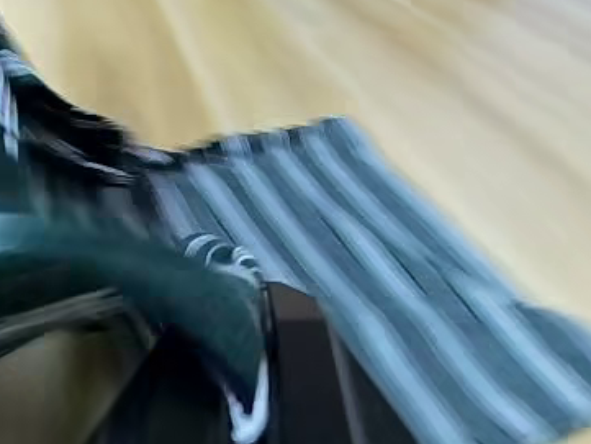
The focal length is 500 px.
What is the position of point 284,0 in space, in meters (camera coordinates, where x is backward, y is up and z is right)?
(-0.674, 0.291, -0.016)

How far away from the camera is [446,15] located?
2.243 ft

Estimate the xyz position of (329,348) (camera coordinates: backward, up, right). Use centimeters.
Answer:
(-6.9, -1.8, 0.5)

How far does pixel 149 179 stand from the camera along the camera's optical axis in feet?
1.13

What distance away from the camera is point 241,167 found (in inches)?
14.72

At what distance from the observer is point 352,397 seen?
0.208ft

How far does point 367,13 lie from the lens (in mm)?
663

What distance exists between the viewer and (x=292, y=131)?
1.386 feet

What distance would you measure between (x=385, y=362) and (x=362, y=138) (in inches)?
8.82

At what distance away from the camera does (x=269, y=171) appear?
37.5cm

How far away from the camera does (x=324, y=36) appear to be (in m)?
0.59

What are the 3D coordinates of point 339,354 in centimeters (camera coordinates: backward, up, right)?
(-6.8, -1.8, 0.6)

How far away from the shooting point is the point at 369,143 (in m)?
0.42
